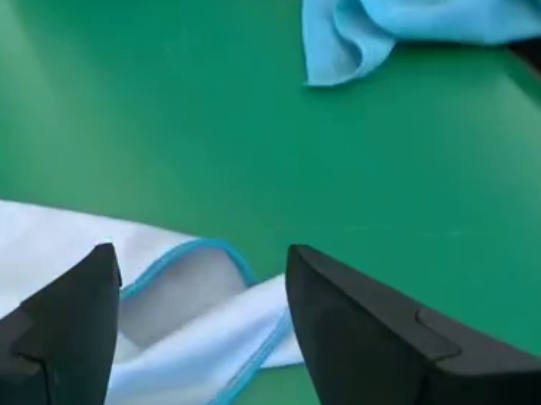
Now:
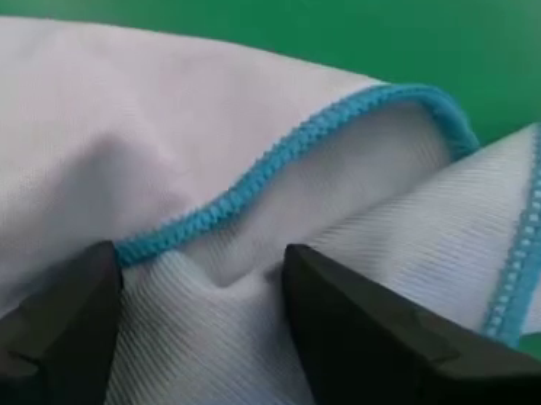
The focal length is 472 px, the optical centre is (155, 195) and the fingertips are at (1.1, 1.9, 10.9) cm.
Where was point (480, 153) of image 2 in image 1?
[260, 284]
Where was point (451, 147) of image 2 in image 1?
[248, 280]
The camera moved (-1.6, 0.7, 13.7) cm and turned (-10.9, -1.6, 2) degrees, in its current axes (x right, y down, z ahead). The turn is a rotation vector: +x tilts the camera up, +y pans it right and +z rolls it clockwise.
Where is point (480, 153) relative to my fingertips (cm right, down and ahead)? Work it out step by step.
Same point in image 1: (260, 284)
Lens distortion: small
With the camera's turn undone = (260, 284) rotated by (10.9, 1.6, -2) degrees = (274, 190)
Parallax in x = 274 - 480 = -206 px
Pixels from centre = 274 - 155 = 119 px
Depth = (focal length · move right - pixels from centre · move ahead) / parallax = (472 · (-1.6) - 119 · 13.7) / (-206) = (-755.2 - 1630.3) / (-206) = -2385.5 / (-206) = 11.6 cm
Right of the camera = (x - centre x) · depth / focal length = (480 - 155) · 11.6 / 472 = 8.0 cm
Down from the camera = (y - centre y) · depth / focal length = (153 - 195) · 11.6 / 472 = -1.0 cm
From the fingertips = (right, down, depth) - fingertips = (8.0, -1.0, 11.6) - (1.1, 1.9, 10.9) = (6.9, -2.9, 0.7) cm
Between the fingers? no
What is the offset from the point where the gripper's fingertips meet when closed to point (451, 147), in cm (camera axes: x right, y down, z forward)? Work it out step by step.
Same point in image 1: (248, 280)
Lens distortion: small
With the camera's turn undone = (248, 280) rotated by (10.9, 1.6, -2) degrees = (262, 186)
Parallax in x = 262 - 451 = -189 px
Pixels from centre = 262 - 155 = 107 px
Depth = (focal length · move right - pixels from centre · move ahead) / parallax = (472 · (-1.6) - 107 · 13.7) / (-189) = (-755.2 - 1465.9) / (-189) = -2221.1 / (-189) = 11.8 cm
Right of the camera = (x - centre x) · depth / focal length = (451 - 155) · 11.8 / 472 = 7.4 cm
Down from the camera = (y - centre y) · depth / focal length = (147 - 195) · 11.8 / 472 = -1.2 cm
From the fingertips = (right, down, depth) - fingertips = (7.4, -1.2, 11.8) - (1.1, 1.9, 10.9) = (6.3, -3.1, 0.9) cm
Between the fingers? no
